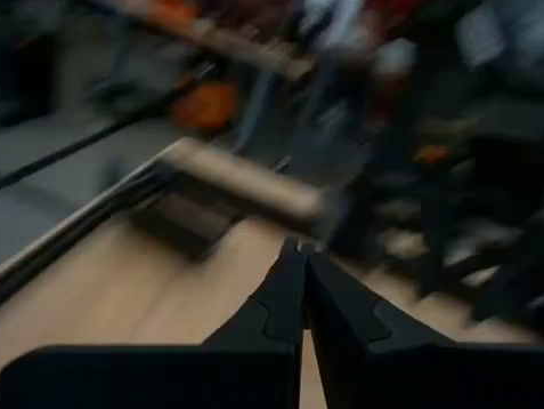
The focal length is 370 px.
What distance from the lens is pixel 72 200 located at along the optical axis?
184.3 cm

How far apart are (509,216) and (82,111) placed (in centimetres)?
293.3

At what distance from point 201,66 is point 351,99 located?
1.24 meters

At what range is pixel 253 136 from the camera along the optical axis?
10.254 feet

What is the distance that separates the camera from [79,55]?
137.31 inches

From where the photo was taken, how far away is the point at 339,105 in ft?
9.47

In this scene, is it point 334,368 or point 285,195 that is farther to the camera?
point 285,195

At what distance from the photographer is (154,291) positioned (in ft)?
1.49

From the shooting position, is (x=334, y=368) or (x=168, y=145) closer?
(x=334, y=368)

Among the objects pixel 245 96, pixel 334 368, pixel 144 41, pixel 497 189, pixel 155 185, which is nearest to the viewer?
pixel 334 368

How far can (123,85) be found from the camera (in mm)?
3258

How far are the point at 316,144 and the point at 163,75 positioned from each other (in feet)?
5.83

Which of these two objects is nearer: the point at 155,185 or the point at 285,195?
the point at 155,185

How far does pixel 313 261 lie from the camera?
9.9cm

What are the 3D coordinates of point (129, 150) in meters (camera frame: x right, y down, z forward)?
(-0.933, -0.355, 2.432)

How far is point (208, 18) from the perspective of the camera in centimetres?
292.9

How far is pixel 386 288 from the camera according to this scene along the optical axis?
61.6cm

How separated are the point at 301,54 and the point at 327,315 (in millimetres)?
3001

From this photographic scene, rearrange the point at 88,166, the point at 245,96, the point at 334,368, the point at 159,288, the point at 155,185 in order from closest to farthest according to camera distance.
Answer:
1. the point at 334,368
2. the point at 159,288
3. the point at 155,185
4. the point at 88,166
5. the point at 245,96

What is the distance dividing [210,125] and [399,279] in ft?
8.34

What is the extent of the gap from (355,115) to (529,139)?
2.79 m

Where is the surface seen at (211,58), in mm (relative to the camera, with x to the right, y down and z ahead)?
(-486, -1171, 2987)

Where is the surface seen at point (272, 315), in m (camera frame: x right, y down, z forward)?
(0.000, 0.020, 0.067)
